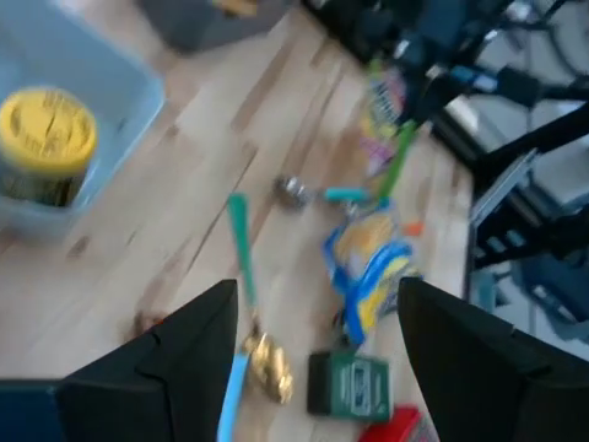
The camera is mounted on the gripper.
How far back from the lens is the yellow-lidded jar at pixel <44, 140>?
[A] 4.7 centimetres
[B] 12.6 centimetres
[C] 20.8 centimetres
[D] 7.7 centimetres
C
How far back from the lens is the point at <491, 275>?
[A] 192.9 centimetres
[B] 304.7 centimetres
A
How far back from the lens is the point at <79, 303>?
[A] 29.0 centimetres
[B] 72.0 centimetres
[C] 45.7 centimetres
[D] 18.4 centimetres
A
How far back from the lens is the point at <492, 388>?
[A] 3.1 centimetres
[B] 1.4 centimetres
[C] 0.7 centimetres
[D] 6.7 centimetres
D
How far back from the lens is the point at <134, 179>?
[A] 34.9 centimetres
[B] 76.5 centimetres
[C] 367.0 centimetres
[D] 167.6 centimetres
A
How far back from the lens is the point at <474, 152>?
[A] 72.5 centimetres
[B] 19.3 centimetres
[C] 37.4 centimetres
A
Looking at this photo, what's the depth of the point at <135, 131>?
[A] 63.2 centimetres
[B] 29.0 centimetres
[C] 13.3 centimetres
B
